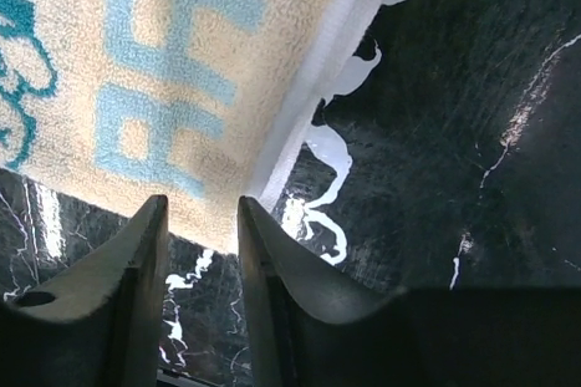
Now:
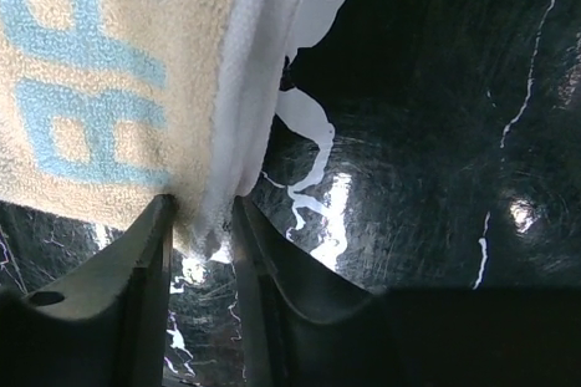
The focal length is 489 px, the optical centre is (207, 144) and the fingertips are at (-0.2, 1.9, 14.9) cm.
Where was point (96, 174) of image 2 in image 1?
[147, 173]
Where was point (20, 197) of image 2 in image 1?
[70, 188]
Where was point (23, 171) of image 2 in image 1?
[78, 165]
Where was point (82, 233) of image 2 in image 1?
[107, 228]
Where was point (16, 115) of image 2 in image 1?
[91, 113]
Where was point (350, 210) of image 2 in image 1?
[353, 227]
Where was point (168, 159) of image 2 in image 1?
[210, 167]
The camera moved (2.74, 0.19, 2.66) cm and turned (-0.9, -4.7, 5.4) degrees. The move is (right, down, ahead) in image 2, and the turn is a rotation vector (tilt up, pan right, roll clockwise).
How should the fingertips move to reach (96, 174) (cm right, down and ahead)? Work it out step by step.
Same point in image 1: (147, 173)
Lens distortion: small
Corrected for the turn = (147, 173) rotated by (0.9, 4.7, -5.4) degrees = (190, 169)
Disparity in x = 190 - 96 = 94 px
Pixels from centre = 190 - 207 = -17 px
Depth = (focal length × move right - pixels from centre × move ahead) / disparity = (489 × 2.74 - (-17) × 2.66) / 94 = (1339.86 - (-45.22)) / 94 = 1385.08 / 94 = 14.7 cm
Right of the camera = (x - centre x) × depth / focal length = (96 - 207) × 14.7 / 489 = -3.3 cm
Down from the camera = (y - centre y) × depth / focal length = (174 - 144) × 14.7 / 489 = 0.9 cm
From the fingertips = (right, down, depth) - fingertips = (-3.3, 0.9, 14.7) - (-0.2, 1.9, 14.9) = (-3.1, -1.0, -0.2) cm
Would the fingertips close on that exact spot? maybe
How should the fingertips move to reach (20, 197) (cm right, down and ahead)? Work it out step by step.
Same point in image 1: (70, 188)
Lens distortion: small
Corrected for the turn = (70, 188) rotated by (0.9, 4.7, -5.4) degrees = (117, 190)
Disparity in x = 117 - 20 = 97 px
Pixels from centre = 117 - 207 = -90 px
Depth = (focal length × move right - pixels from centre × move ahead) / disparity = (489 × 2.74 - (-90) × 2.66) / 97 = (1339.86 - (-239.4)) / 97 = 1579.26 / 97 = 16.3 cm
Right of the camera = (x - centre x) × depth / focal length = (20 - 207) × 16.3 / 489 = -6.2 cm
Down from the camera = (y - centre y) × depth / focal length = (197 - 144) × 16.3 / 489 = 1.8 cm
From the fingertips = (right, down, depth) - fingertips = (-6.2, 1.8, 16.3) - (-0.2, 1.9, 14.9) = (-6.0, -0.1, 1.4) cm
Would the fingertips close on that exact spot? no
